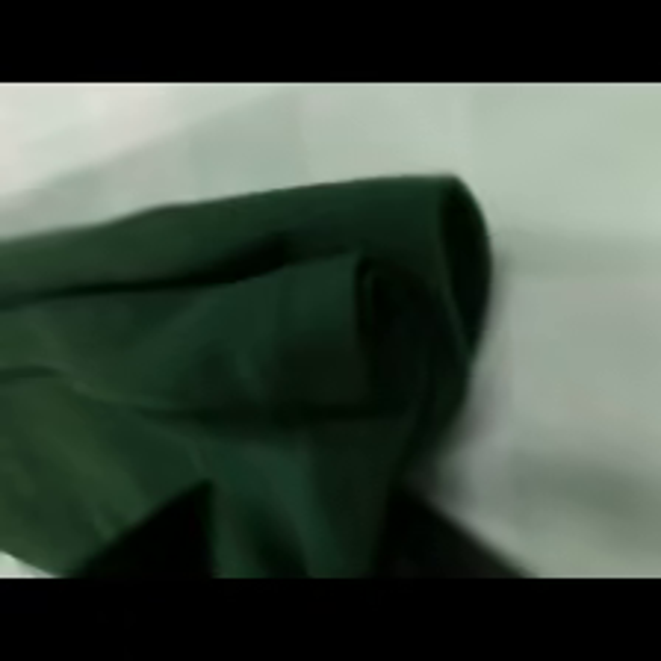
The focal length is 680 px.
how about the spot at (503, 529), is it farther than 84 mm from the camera yes
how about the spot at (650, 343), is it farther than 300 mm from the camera no
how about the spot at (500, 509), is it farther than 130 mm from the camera yes
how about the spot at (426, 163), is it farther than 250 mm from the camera no
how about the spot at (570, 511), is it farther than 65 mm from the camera yes
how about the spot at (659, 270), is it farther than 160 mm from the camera no
